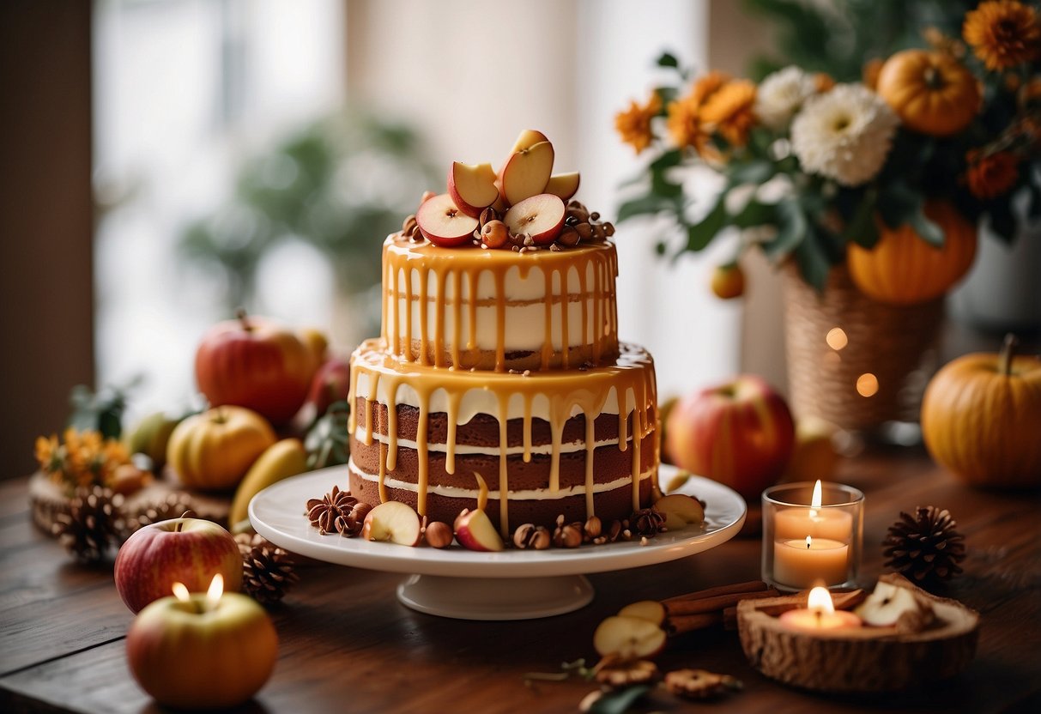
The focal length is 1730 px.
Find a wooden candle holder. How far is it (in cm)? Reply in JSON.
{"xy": [858, 646], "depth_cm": 94.5}
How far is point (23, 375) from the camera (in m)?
1.50
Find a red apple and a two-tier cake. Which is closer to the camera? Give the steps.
Red apple: at (733, 434), depth ≈ 127.6 cm
Two-tier cake: at (502, 360), depth ≈ 104.9 cm
Depths: 104.9 < 127.6
Closer: two-tier cake
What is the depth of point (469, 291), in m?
1.04
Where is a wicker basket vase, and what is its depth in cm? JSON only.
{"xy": [856, 355], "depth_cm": 144.0}
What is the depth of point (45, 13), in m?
1.45
